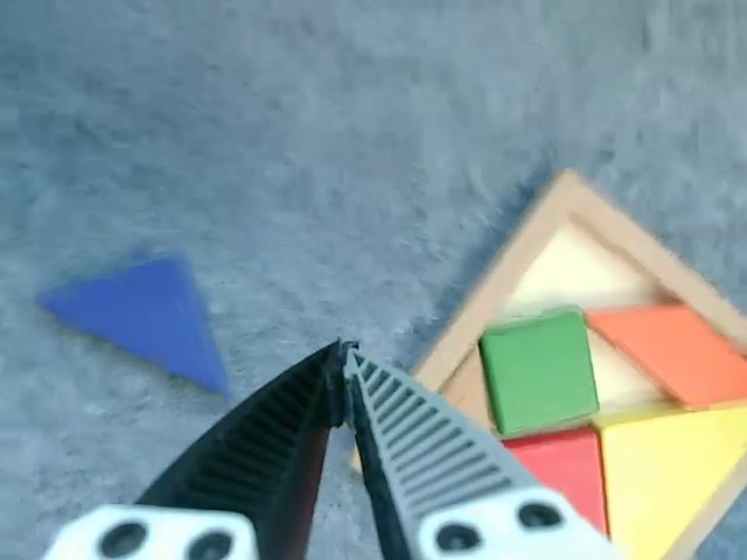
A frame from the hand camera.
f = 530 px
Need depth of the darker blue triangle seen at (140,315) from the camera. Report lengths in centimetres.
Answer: About 17 cm from the camera.
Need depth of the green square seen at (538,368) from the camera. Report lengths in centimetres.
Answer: About 18 cm from the camera.
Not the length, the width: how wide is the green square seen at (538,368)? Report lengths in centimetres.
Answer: 4 cm
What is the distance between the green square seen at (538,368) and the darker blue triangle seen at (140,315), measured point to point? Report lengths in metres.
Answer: Estimated: 0.13 m.
